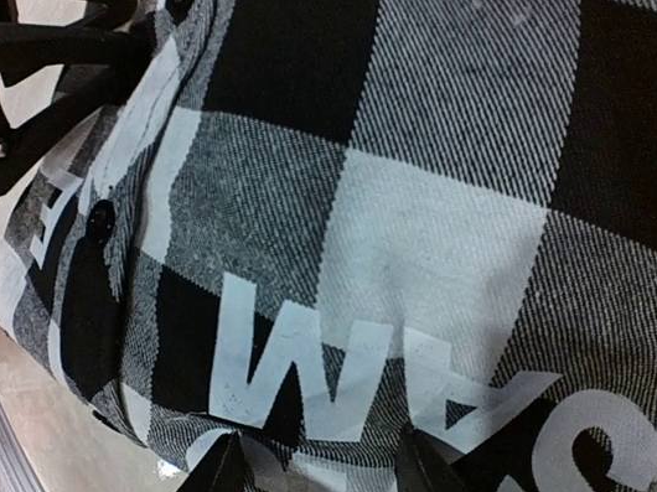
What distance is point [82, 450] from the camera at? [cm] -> 20.3 cm
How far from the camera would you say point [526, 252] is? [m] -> 0.068 m
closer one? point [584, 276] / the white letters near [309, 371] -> Point [584, 276]
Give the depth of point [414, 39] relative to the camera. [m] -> 0.073 m
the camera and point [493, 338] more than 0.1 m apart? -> Nope
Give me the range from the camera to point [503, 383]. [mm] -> 72 mm
